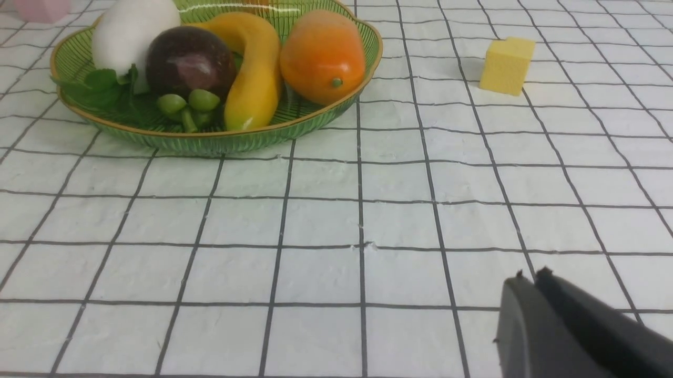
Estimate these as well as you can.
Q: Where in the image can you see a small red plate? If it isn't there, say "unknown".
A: unknown
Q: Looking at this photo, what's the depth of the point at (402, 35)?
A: 49.2 centimeters
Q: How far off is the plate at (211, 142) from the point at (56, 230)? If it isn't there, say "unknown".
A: 10.5 centimeters
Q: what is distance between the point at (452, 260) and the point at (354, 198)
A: 7.6 centimeters
